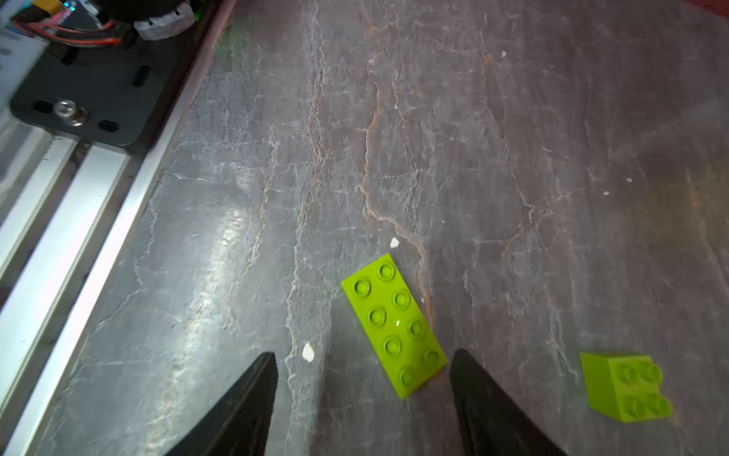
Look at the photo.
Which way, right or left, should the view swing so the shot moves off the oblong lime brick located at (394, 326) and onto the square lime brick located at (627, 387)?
right
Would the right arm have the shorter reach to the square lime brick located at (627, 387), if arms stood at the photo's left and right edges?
yes
